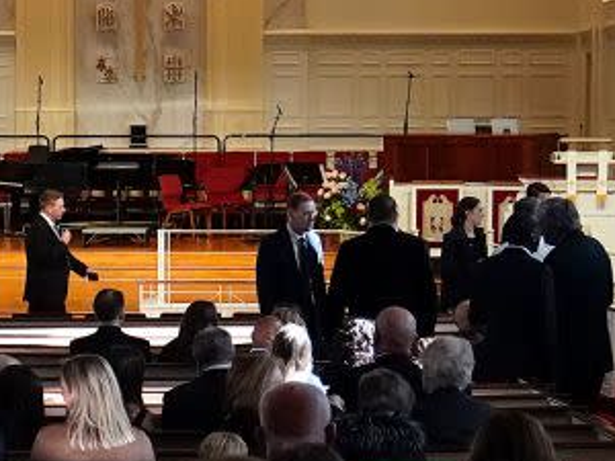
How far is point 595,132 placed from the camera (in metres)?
28.5

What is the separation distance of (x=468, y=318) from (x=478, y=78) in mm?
16671

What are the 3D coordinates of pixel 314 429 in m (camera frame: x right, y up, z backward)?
(0.02, -0.61, -6.51)

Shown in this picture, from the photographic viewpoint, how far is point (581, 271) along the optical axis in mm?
13225

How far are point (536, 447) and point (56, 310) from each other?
10733mm

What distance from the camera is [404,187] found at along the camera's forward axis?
2386 centimetres

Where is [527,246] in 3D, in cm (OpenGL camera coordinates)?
(135, -10, -1320)

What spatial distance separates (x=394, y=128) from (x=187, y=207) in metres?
5.83

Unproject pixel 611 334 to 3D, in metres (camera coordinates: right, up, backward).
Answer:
(2.09, -0.72, -14.83)

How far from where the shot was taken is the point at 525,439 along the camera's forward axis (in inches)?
245

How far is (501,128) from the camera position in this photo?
1055 inches

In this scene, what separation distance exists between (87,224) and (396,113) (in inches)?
254

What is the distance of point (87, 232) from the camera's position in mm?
24980

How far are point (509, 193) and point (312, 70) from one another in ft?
26.5

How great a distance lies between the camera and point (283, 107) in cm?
3008

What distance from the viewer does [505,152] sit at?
87.6 feet

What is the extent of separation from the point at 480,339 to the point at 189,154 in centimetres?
1405

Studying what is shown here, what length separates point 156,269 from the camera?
2220cm
